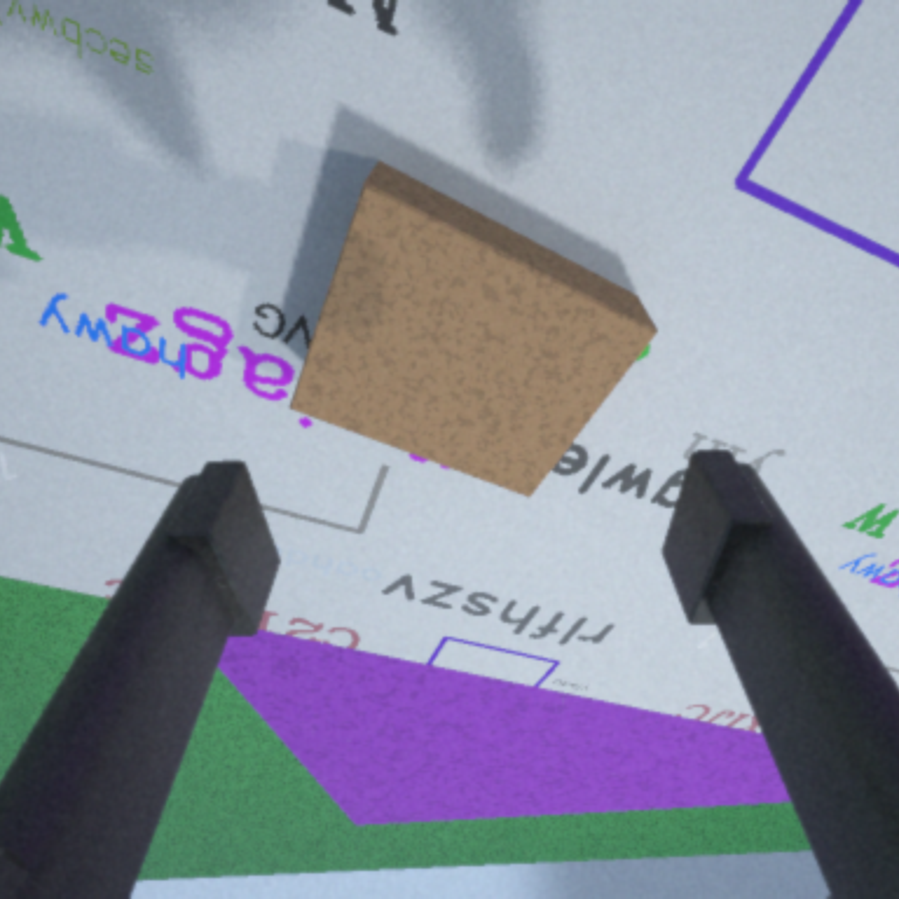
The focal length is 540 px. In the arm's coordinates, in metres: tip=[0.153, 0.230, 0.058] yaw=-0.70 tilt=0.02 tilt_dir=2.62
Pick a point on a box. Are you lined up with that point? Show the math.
Box: at (464, 338)
Where the gripper would land: (472, 330)
Gap right in the image ~ -0.002 m
Gap up in the image ~ -0.002 m
Image right, in the arm's axes = (cos(yaw), sin(yaw)) = (cos(-0.70), sin(-0.70)) = (0.765, -0.644)
Image up, in the arm's axes = (-sin(yaw), cos(yaw)) = (0.644, 0.765)
Move = gap right * image right + gap up * image up = -0.002 * (0.765, -0.644) + (-0.002) * (0.644, 0.765) = (-0.003, 0.000) m
Goal = tip + move = (0.153, 0.230) + (-0.003, 0.000) = (0.150, 0.230) m
Distance to move = sqrt((-0.003)**2 + 0.000**2) = 0.003 m
Lined up (within 0.02 m)? 0.003 < 0.02, so yes
